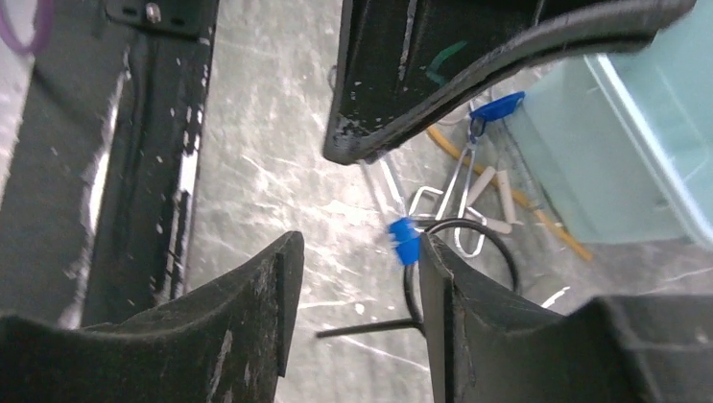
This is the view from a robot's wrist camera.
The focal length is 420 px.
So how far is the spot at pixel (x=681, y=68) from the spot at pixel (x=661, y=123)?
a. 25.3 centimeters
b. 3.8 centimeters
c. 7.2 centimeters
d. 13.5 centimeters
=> c. 7.2 centimeters
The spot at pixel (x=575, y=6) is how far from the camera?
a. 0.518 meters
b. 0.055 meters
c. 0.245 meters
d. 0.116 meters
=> d. 0.116 meters
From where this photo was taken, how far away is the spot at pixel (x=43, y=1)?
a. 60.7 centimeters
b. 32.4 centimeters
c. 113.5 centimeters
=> b. 32.4 centimeters
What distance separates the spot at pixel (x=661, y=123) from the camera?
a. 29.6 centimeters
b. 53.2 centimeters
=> b. 53.2 centimeters
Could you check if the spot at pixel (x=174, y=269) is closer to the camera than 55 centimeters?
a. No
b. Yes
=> b. Yes
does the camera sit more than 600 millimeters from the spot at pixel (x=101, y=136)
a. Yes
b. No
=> b. No
